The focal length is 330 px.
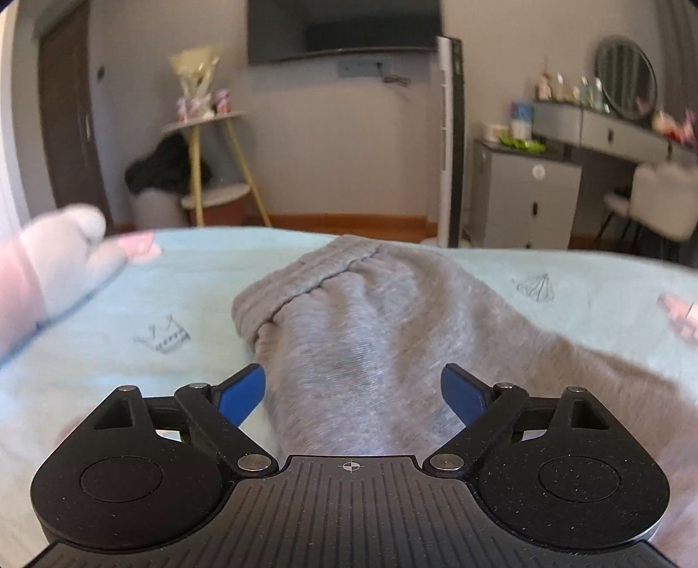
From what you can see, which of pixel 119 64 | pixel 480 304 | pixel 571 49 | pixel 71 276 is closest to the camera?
pixel 480 304

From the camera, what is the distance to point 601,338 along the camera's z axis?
27.0 centimetres

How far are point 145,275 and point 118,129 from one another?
264.9 centimetres

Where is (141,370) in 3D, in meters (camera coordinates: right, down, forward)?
(-0.186, 0.073, 0.247)

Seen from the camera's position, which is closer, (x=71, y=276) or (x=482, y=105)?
(x=71, y=276)

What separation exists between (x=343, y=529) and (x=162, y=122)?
2.64 m

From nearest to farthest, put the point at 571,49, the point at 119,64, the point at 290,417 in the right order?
the point at 290,417 < the point at 571,49 < the point at 119,64

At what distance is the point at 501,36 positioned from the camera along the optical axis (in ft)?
3.88

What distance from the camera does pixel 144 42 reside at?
1595 mm

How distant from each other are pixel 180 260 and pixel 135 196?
183.6cm

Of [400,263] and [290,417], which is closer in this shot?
[290,417]

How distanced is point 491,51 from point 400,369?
177.1 cm

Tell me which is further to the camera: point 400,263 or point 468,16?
point 468,16

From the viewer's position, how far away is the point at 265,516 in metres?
0.05

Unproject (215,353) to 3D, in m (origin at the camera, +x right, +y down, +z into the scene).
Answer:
(-0.117, 0.056, 0.268)

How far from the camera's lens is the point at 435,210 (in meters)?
1.78

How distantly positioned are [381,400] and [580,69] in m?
1.94

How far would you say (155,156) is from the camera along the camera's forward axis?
1.81 metres

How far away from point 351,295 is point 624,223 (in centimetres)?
168.0

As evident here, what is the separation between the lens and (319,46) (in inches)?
56.19

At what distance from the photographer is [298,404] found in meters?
0.17

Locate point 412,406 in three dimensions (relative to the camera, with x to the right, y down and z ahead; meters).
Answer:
(0.036, 0.068, 0.181)

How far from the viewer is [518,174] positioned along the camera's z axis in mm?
1185
